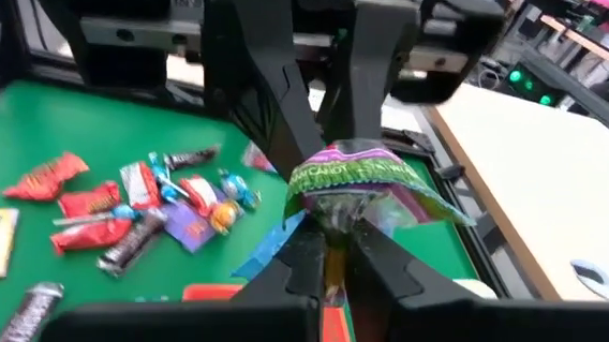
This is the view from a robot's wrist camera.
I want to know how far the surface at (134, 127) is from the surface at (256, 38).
47.1 cm
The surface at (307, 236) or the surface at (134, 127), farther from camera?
the surface at (134, 127)
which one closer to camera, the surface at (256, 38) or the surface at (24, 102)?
the surface at (256, 38)
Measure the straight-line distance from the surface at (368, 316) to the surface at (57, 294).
35.5 cm
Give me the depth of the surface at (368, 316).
7.7 cm
